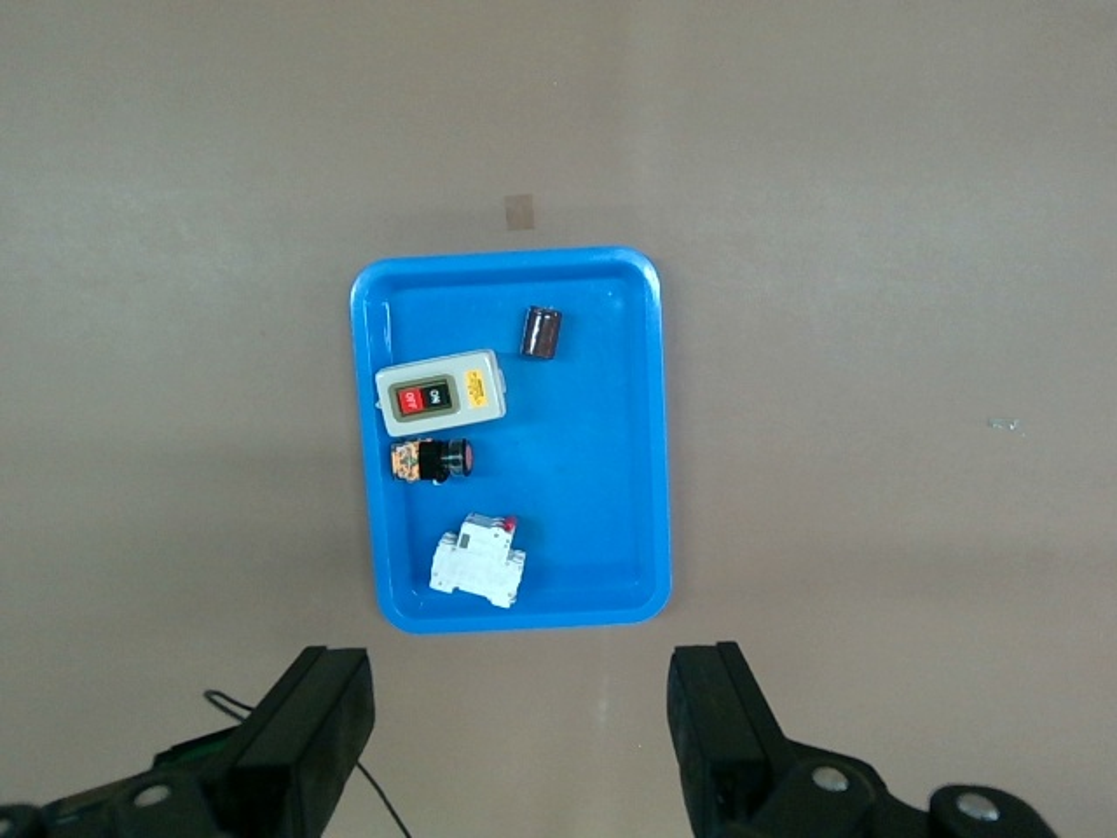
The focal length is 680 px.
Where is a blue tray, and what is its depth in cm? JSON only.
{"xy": [571, 463], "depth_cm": 61.6}
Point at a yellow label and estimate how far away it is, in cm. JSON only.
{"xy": [475, 384], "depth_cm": 55.7}
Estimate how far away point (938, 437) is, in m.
0.609
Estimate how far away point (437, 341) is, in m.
0.603
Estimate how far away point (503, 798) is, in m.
0.662
